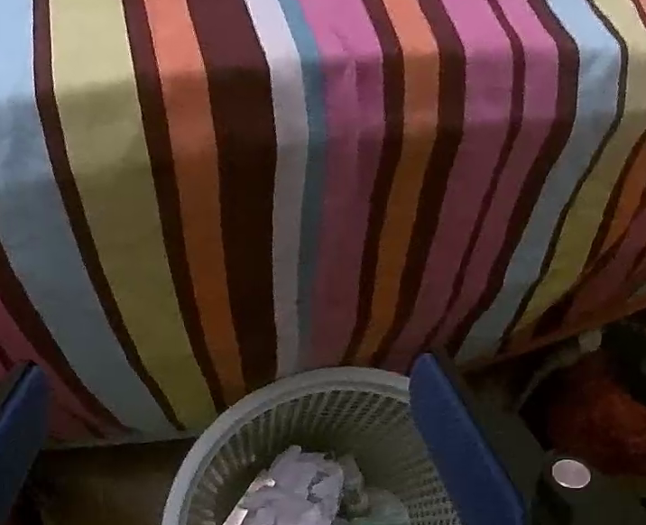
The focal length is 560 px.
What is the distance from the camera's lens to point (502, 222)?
0.294 m

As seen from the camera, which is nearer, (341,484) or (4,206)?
(4,206)

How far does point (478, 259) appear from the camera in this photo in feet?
1.037

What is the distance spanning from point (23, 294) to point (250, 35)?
5.97 inches

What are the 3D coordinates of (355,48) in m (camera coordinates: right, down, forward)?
(0.014, -0.081, 0.200)

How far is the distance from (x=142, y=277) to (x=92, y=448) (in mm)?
410

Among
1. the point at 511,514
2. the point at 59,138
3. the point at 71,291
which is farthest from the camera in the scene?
the point at 71,291

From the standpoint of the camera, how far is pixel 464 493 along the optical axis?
8.7cm

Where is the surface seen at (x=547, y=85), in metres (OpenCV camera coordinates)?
(0.105, -0.078, 0.230)

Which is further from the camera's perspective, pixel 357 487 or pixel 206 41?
pixel 357 487

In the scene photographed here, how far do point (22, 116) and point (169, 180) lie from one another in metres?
0.061

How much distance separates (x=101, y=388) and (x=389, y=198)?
0.202 meters

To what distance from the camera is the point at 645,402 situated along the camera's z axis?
121 mm

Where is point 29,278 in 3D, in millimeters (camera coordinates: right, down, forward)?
(-127, 8, 218)

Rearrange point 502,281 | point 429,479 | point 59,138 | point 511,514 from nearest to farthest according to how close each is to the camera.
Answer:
1. point 511,514
2. point 59,138
3. point 502,281
4. point 429,479

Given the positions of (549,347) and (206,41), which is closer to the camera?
(206,41)

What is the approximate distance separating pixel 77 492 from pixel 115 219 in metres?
0.457

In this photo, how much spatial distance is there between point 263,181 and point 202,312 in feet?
0.297

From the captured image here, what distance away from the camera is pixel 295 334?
0.317 meters

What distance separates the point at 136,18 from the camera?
7.31 inches

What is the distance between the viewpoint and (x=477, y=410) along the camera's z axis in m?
0.092

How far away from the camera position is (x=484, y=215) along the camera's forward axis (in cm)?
28.3

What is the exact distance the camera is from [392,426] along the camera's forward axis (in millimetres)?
451
